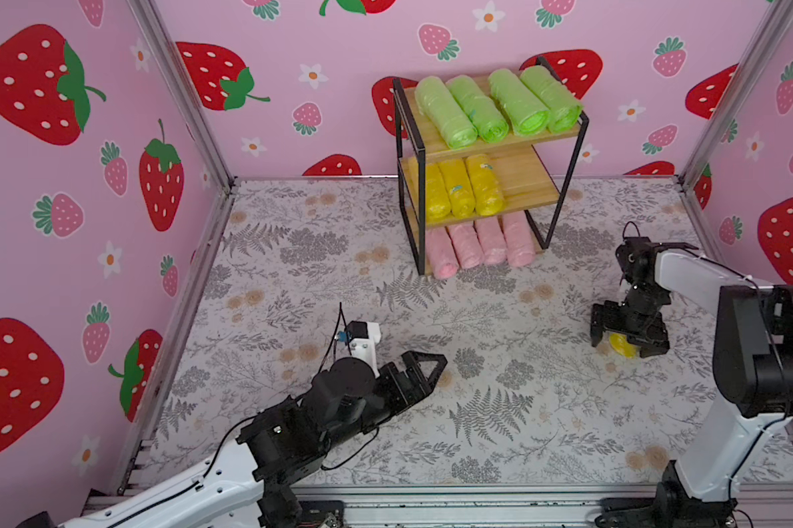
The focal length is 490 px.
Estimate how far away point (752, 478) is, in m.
0.803
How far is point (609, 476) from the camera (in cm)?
80.3
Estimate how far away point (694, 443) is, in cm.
63.7
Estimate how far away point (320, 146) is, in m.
1.178
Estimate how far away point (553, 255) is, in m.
1.092
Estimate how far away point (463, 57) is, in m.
1.024
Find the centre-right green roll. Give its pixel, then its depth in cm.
(563, 112), 80.3 cm
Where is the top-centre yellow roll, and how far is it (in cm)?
(462, 196), 90.2 cm
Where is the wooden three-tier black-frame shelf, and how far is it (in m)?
(536, 167), 1.029 m
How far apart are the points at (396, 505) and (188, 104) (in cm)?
89.6
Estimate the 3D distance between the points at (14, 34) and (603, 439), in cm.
107.3
